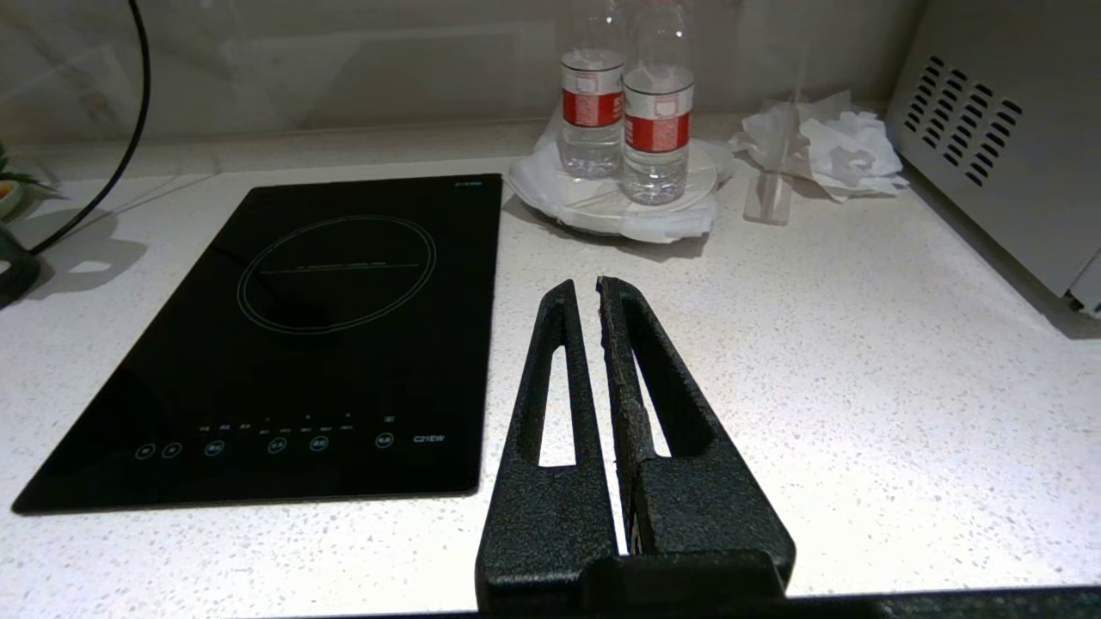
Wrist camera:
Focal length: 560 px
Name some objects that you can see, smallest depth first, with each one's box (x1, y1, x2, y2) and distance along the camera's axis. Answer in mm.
- black induction cooktop: [13, 175, 501, 514]; 463 mm
- clear plastic water bottle: [623, 0, 694, 205]; 473 mm
- silver microwave oven: [887, 0, 1101, 317]; 494 mm
- crumpled white tissue: [507, 110, 735, 243]; 568 mm
- clear plastic water bottle: [557, 0, 625, 179]; 570 mm
- crumpled white tissue: [729, 91, 908, 202]; 596 mm

